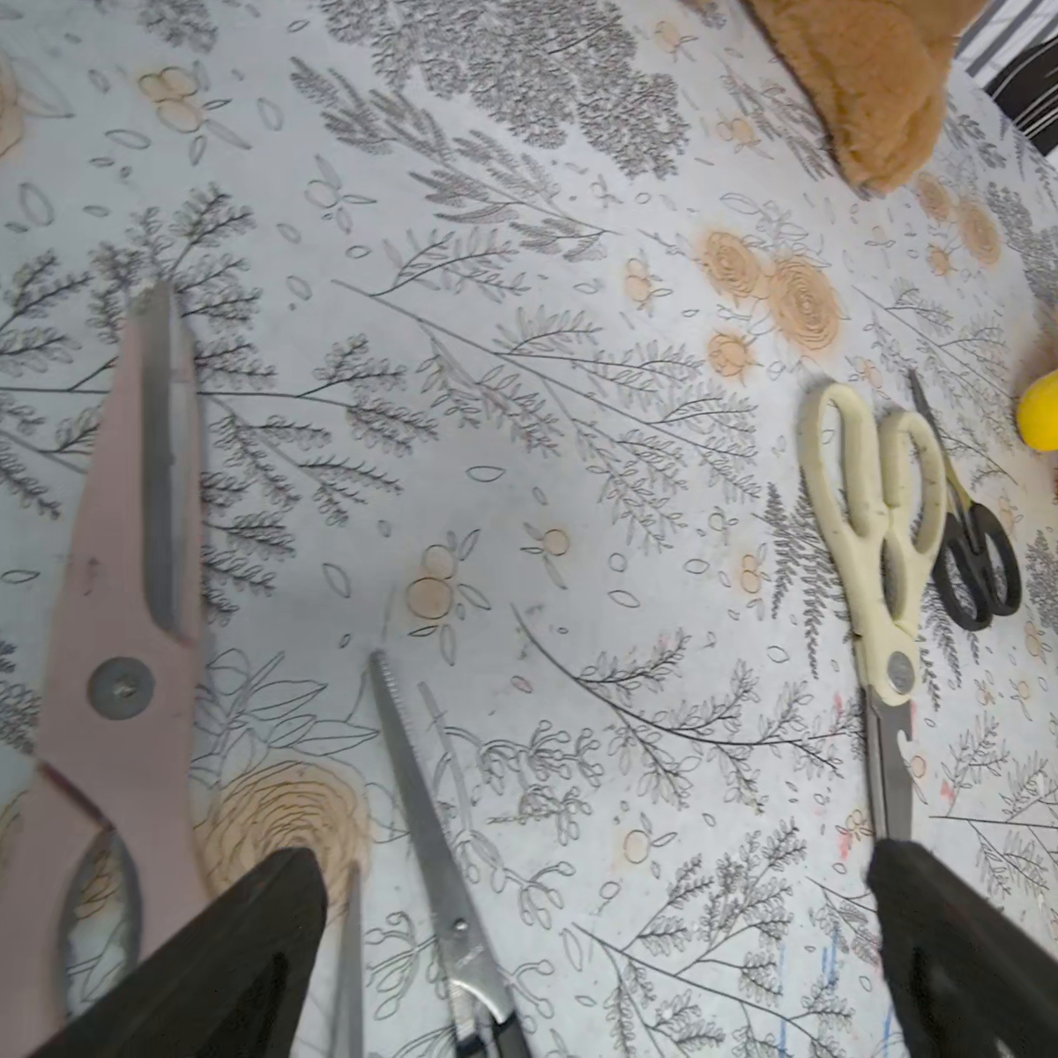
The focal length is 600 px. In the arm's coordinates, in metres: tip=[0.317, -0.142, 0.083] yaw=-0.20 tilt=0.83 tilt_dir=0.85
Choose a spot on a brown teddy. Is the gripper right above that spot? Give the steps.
Brown teddy: pixel (865, 53)
Spot straight below the gripper: (450, 794)
Error right in the picture ≈ 0.157 m
Error up in the picture ≈ 0.276 m
Picture right, in the arm's axes = (cos(yaw), sin(yaw)) = (cos(-0.20), sin(-0.20)) = (0.980, -0.199)
Picture up, in the arm's axes = (-sin(yaw), cos(yaw)) = (0.199, 0.980)
Move = error right × picture right + error up × picture up = 0.157 × (0.980, -0.199) + 0.276 × (0.199, 0.980) = (0.209, 0.239) m
Target = tip + move = (0.317, -0.142) + (0.209, 0.239) = (0.526, 0.097) m
Length of the move = √(0.209² + 0.239²) = 0.317 m
Lined up (within 0.02 m)? 0.317 ≥ 0.02, so no
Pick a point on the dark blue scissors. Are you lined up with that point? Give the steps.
Dark blue scissors: pixel (976, 548)
Spot straight below the gripper: (450, 794)
Error right in the picture ≈ 0.245 m
Error up in the picture ≈ 0.084 m
Picture right, in the arm's axes = (cos(yaw), sin(yaw)) = (cos(-0.20), sin(-0.20)) = (0.980, -0.199)
Picture up, in the arm's axes = (-sin(yaw), cos(yaw)) = (0.199, 0.980)
Move = error right × picture right + error up × picture up = 0.245 × (0.980, -0.199) + 0.084 × (0.199, 0.980) = (0.257, 0.034) m
Target = tip + move = (0.317, -0.142) + (0.257, 0.034) = (0.574, -0.108) m
Length of the move = √(0.257² + 0.034²) = 0.259 m
Lined up (within 0.02 m)? 0.259 ≥ 0.02, so no
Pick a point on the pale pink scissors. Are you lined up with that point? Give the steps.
Pale pink scissors: pixel (112, 747)
Spot straight below the gripper: (450, 794)
Error right in the picture ≈ -0.073 m
Error up in the picture ≈ 0.015 m
Picture right, in the arm's axes = (cos(yaw), sin(yaw)) = (cos(-0.20), sin(-0.20)) = (0.980, -0.199)
Picture up, in the arm's axes = (-sin(yaw), cos(yaw)) = (0.199, 0.980)
Move = error right × picture right + error up × picture up = -0.073 × (0.980, -0.199) + 0.015 × (0.199, 0.980) = (-0.069, 0.029) m
Target = tip + move = (0.317, -0.142) + (-0.069, 0.029) = (0.248, -0.113) m
Length of the move = √((-0.069)² + 0.029²) = 0.075 m
Lined up (within 0.02 m)? 0.075 ≥ 0.02, so no
